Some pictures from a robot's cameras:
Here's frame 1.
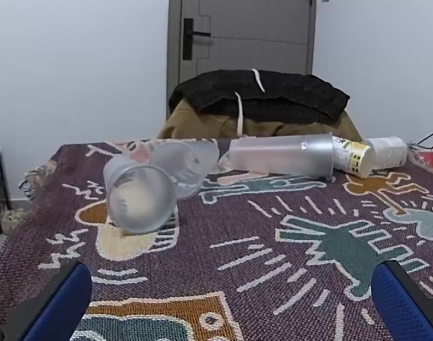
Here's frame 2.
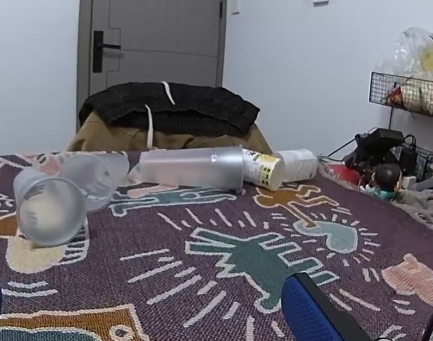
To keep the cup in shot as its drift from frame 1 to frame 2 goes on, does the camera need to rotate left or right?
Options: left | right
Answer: left
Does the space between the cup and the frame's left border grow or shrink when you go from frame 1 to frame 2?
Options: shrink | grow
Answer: shrink
